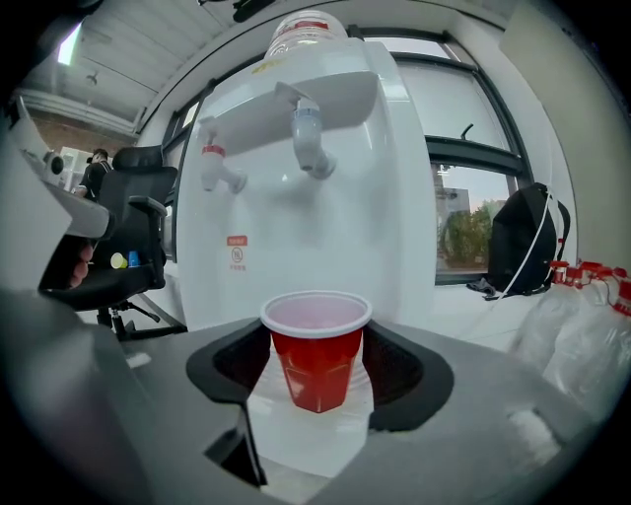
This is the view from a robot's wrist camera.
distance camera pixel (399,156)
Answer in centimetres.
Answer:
10.1 cm
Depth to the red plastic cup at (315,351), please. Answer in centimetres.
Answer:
6.4 cm
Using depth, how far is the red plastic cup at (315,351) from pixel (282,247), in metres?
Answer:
0.108 m
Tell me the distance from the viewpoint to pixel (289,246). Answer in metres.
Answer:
0.150 m
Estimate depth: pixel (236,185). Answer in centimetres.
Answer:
16.1 cm
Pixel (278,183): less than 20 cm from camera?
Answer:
yes
